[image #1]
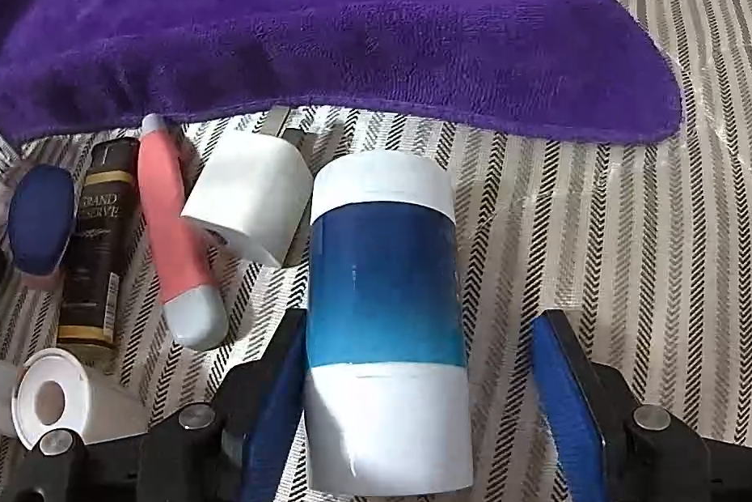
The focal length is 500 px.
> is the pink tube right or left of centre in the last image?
left
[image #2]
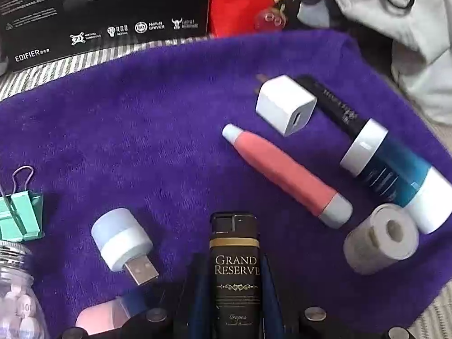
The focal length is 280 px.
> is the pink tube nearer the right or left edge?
right
